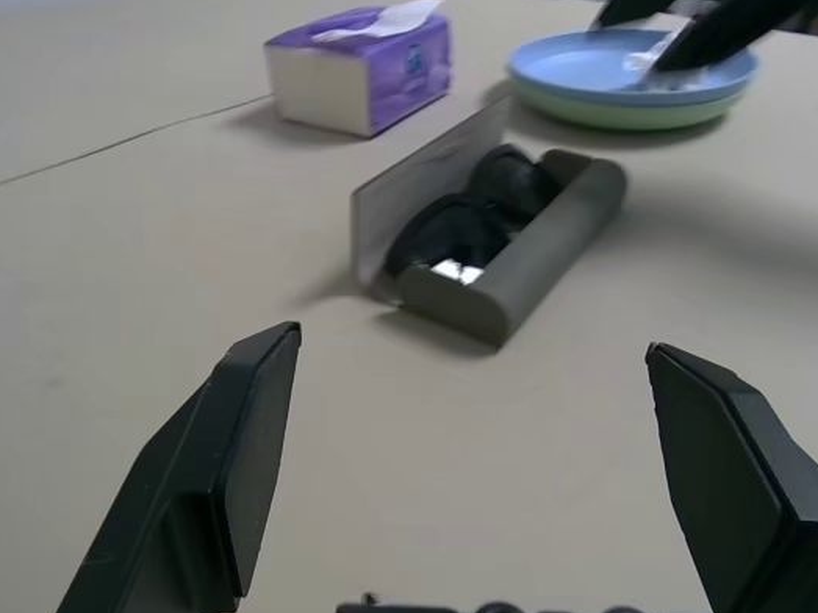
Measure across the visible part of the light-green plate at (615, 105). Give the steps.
Real size: about 14.2 cm
Edges: (523, 100), (723, 113)
Apparent size = sqrt((723 - 523)^2 + (113 - 100)^2) = 200 px
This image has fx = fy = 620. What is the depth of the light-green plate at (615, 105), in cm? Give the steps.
Depth = focal length * real size / apparent size = 620 * 14.2 / 200 = 44.0 cm
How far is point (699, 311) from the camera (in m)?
0.28
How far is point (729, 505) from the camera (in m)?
0.09
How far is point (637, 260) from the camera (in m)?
0.32
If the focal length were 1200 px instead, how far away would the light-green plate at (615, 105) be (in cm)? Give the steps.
Depth = focal length * real size / apparent size = 1200 * 14.2 / 200 = 85.2 cm
